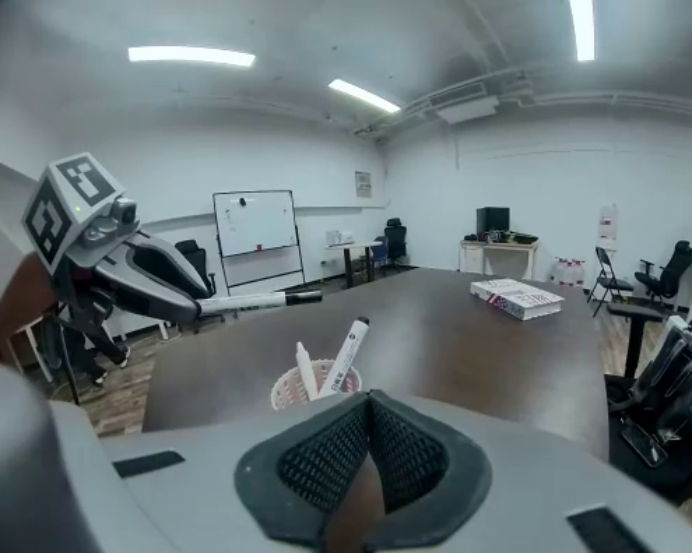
<question>Is the holder located at 290,387 nearer to the camera than the surface at 347,152, or the other way round?</question>
<answer>the holder located at 290,387</answer>
<question>Next: depth of the surface at 285,229 minus depth of the surface at 496,221.</question>
<answer>0.82 metres</answer>
<question>Compute the depth of the surface at 355,115 in camera coordinates.</question>
<answer>3.61 metres</answer>
